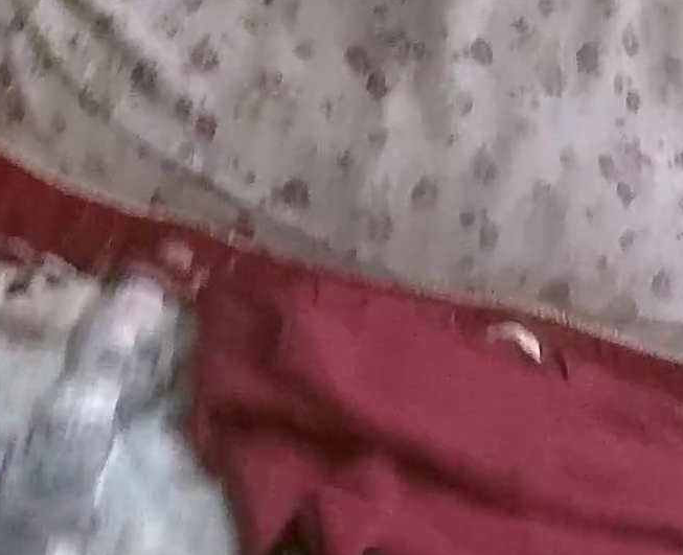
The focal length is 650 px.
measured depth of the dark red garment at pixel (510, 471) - 34.0 centimeters
